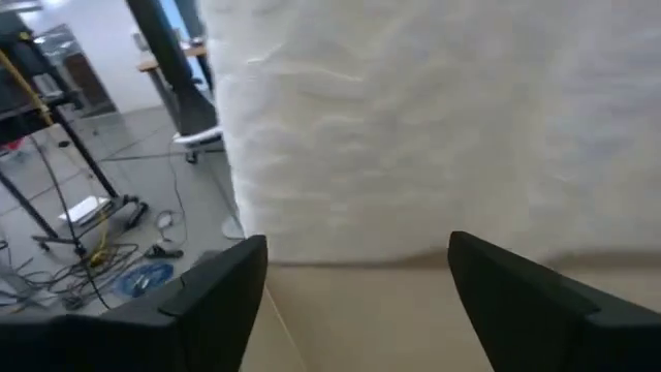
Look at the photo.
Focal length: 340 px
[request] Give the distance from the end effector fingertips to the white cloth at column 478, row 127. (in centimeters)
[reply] 9.1 cm
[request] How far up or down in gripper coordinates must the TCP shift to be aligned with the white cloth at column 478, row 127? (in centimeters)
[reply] 2.9 cm up
